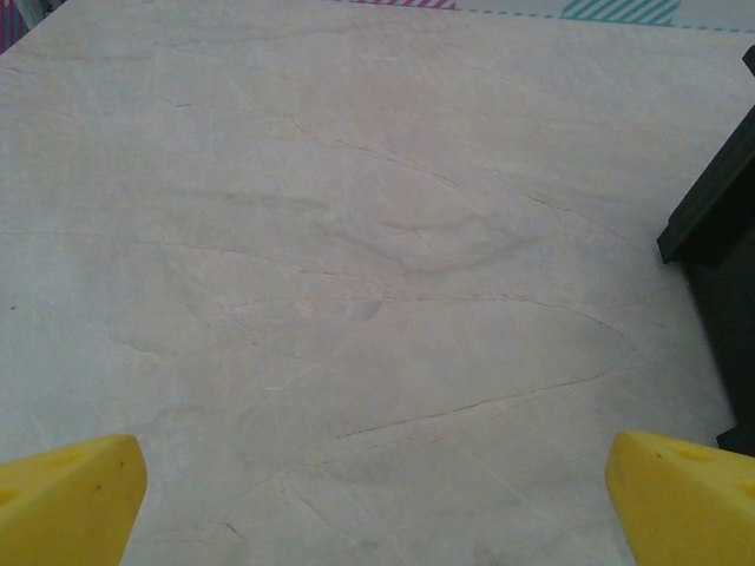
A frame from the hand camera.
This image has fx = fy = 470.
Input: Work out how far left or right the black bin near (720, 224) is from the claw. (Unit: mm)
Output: Something like 134 mm right.
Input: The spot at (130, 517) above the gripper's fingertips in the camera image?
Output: No.
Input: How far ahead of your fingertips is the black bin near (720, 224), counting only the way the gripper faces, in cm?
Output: About 10.0 cm.
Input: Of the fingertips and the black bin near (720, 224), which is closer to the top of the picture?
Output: The black bin near (720, 224) is nearer the top of the picture than the fingertips.
